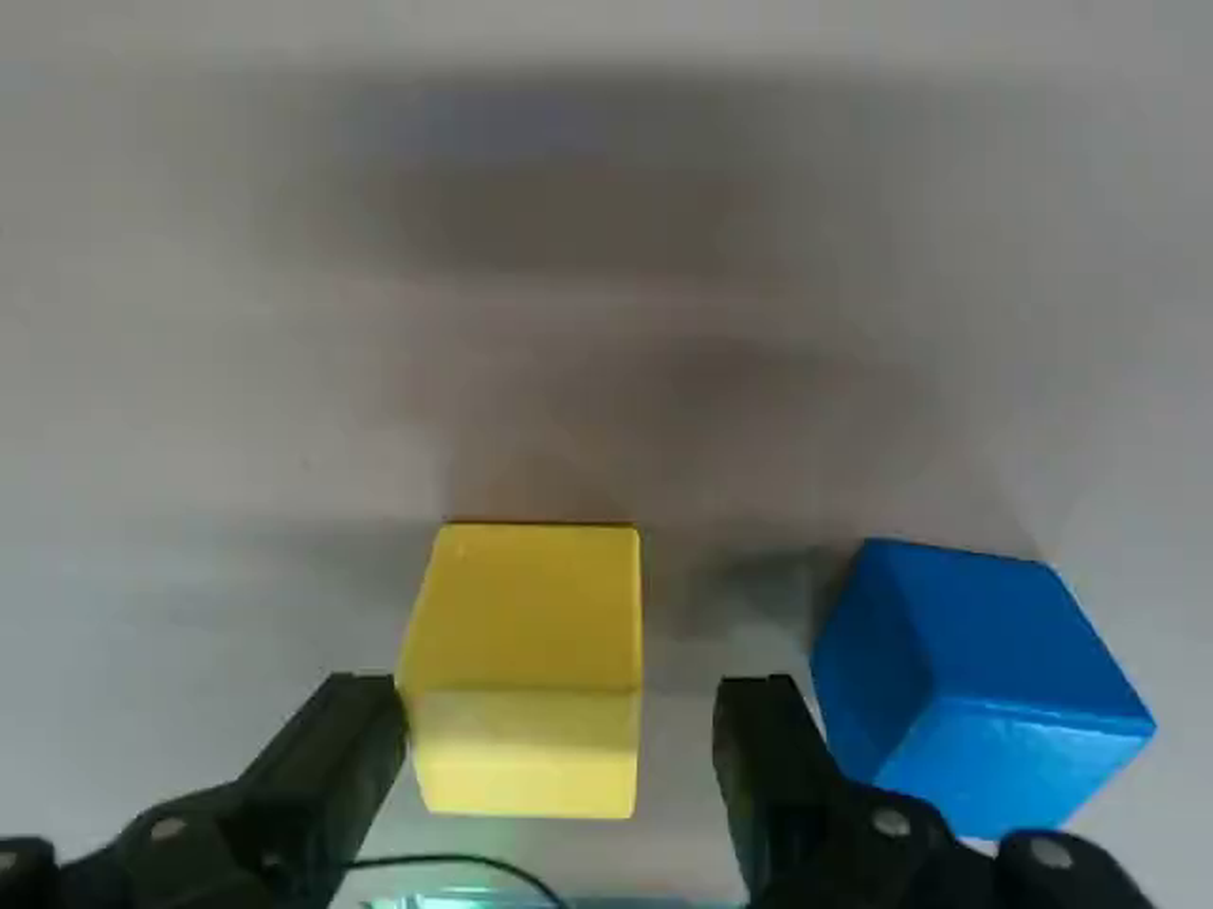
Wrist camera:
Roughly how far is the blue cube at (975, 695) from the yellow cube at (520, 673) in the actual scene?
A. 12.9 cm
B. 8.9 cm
B

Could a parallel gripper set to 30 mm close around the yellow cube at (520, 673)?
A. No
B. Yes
A

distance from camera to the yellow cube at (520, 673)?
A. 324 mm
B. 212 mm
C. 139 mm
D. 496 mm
C

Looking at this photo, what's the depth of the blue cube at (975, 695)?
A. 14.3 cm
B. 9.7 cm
A

